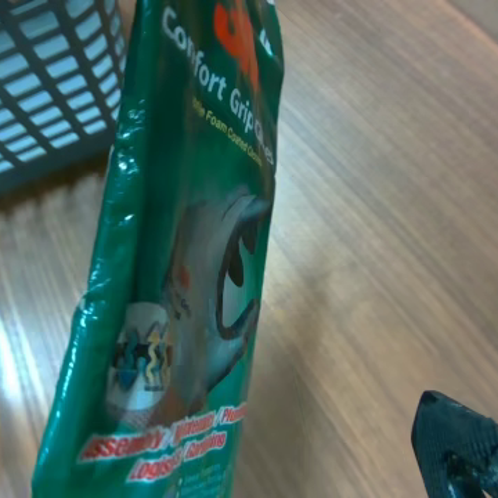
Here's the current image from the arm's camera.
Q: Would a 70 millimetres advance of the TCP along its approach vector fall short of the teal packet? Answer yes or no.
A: No
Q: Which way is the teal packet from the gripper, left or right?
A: Left
